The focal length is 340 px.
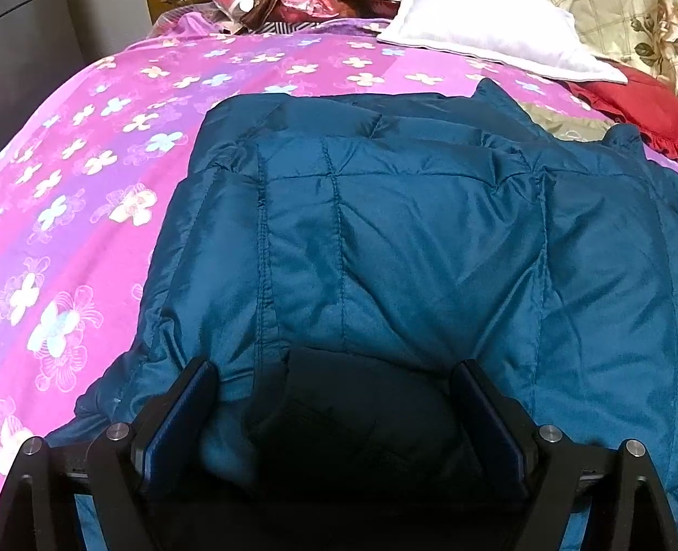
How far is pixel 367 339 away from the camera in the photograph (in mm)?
108

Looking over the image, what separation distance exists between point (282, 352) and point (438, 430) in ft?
0.184

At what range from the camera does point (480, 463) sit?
0.077 metres

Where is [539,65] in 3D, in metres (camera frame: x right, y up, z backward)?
(0.334, 0.351, -0.405)

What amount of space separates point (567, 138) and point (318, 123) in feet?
0.793

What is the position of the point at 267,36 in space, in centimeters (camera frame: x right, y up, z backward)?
(-12.9, 43.5, -49.0)

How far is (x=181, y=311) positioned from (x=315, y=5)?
28.30 inches

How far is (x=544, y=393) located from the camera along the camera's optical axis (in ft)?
0.301

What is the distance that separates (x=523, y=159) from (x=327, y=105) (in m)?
0.119

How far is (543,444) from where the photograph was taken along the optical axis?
5.9 cm

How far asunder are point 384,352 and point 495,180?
7.6 centimetres

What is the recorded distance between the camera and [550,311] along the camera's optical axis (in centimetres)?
9.8

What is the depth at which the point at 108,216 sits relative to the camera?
20.5 cm

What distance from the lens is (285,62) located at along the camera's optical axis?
0.379 metres

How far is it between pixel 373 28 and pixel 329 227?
2.041 feet

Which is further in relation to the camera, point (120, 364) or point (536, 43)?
point (536, 43)

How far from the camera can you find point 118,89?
36.1 centimetres

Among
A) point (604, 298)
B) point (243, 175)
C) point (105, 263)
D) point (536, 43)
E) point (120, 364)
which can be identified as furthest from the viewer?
point (536, 43)

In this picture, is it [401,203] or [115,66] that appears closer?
[401,203]

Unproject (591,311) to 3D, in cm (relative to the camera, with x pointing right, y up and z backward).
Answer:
(8.6, -1.2, -9.1)

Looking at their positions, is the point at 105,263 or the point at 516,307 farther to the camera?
the point at 105,263

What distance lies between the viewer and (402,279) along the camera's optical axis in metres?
0.109

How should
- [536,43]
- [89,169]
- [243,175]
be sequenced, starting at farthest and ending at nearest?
[536,43] > [89,169] > [243,175]
